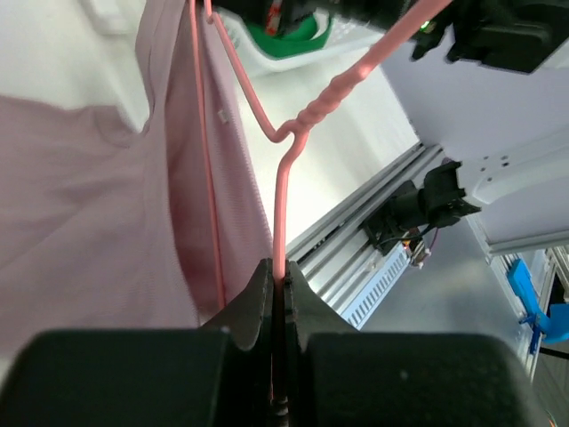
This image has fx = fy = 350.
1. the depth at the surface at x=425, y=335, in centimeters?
3.3 cm
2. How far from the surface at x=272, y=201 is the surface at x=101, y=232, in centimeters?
21.9 cm
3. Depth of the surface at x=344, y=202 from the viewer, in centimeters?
56.7 cm
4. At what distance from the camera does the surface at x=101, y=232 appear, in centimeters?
32.2 cm
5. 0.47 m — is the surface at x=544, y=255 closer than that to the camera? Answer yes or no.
No
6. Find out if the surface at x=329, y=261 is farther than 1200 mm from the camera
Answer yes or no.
No
